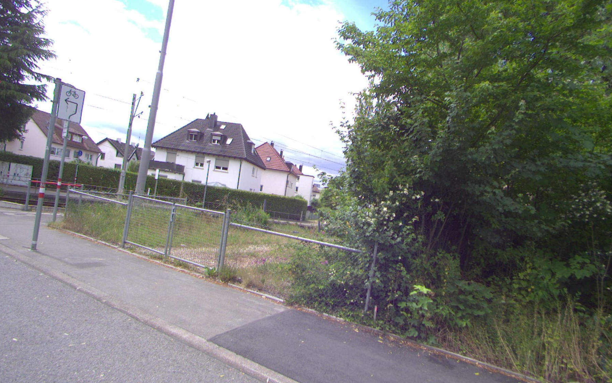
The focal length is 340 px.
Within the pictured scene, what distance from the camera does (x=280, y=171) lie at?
55.5m

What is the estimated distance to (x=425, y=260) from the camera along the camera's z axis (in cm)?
432

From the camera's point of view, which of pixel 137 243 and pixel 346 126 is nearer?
pixel 346 126

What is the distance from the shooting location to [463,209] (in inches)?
193

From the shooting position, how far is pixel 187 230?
1027cm

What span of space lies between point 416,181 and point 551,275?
2.21 metres

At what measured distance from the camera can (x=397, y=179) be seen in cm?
452

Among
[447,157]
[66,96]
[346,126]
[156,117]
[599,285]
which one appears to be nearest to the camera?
[447,157]

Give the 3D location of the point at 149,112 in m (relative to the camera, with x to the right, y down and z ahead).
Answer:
(-6.08, -2.94, 13.19)

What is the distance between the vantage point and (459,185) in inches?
201

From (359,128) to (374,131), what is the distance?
0.25 m

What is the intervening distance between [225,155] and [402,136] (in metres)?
36.9

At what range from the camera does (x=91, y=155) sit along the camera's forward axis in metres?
58.5

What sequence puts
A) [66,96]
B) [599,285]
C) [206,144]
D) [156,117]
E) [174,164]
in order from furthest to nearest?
[206,144], [174,164], [156,117], [66,96], [599,285]

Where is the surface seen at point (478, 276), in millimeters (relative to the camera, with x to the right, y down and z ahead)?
(2591, 1225, 5045)

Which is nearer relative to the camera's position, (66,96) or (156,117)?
(66,96)

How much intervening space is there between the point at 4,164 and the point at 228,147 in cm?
2255

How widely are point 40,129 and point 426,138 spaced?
61.9 m

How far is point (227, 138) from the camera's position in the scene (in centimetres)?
4294

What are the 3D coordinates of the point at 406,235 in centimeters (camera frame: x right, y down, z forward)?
(139, 58, 467)

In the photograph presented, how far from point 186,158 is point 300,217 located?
16.3 metres

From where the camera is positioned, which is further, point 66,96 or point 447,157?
point 66,96

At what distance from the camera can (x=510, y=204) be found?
4.01 m
